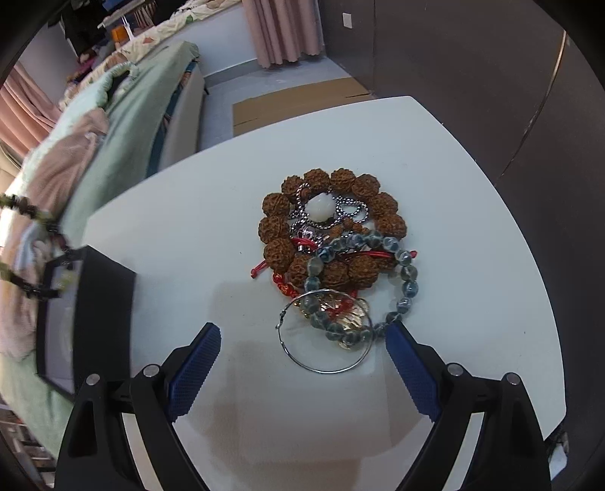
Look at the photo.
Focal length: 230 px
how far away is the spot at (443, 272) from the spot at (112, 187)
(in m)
0.464 m.

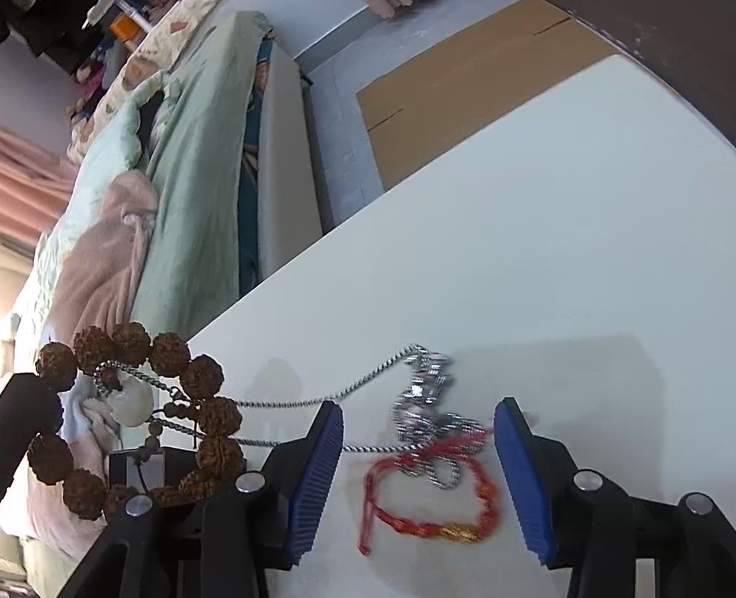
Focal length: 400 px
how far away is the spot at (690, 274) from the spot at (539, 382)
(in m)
0.077 m.

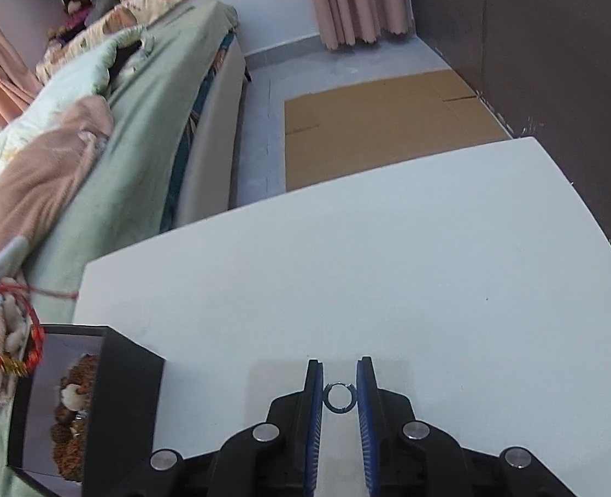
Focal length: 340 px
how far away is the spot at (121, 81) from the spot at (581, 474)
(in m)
0.986 m.

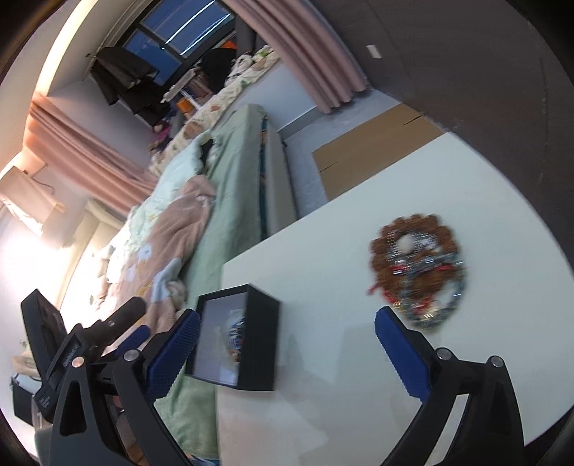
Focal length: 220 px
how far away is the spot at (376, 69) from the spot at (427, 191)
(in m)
1.327 m.

